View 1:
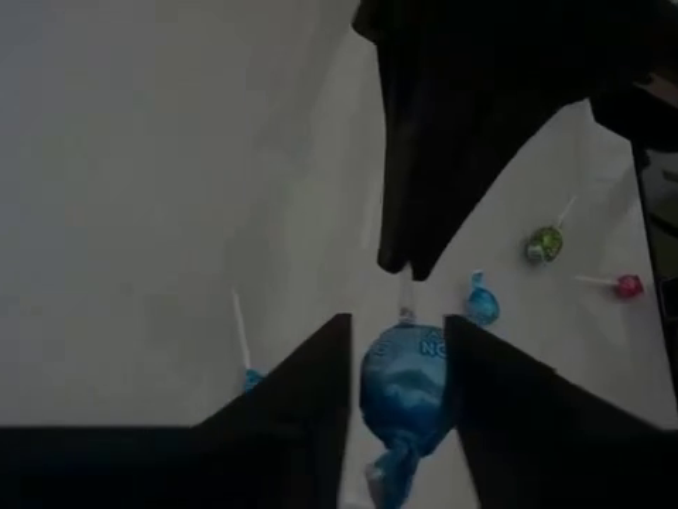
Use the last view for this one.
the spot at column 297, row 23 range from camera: 39.7cm
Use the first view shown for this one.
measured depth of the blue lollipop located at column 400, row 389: 9.2cm
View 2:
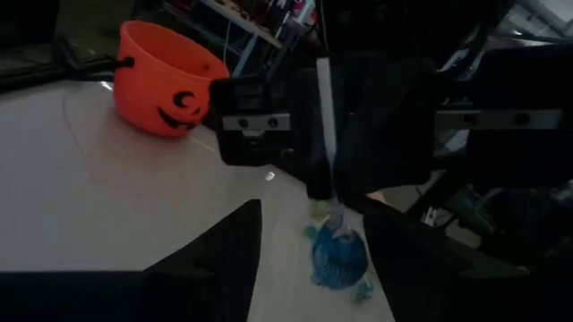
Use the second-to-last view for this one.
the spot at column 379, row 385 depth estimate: 9.4cm
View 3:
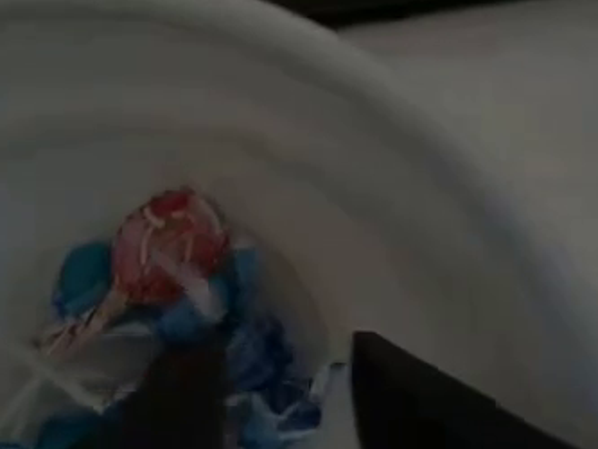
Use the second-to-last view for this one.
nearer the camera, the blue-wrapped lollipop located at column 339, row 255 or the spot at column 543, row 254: the blue-wrapped lollipop located at column 339, row 255
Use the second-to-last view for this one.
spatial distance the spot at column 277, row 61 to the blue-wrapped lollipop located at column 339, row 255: 260.0cm
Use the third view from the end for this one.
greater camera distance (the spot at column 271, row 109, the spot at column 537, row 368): the spot at column 271, row 109
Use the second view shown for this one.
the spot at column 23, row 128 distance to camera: 36.2cm
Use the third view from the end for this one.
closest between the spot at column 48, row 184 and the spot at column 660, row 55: the spot at column 660, row 55
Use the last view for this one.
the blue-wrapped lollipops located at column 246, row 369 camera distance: 16.0cm
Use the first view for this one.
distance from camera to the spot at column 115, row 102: 30.2cm
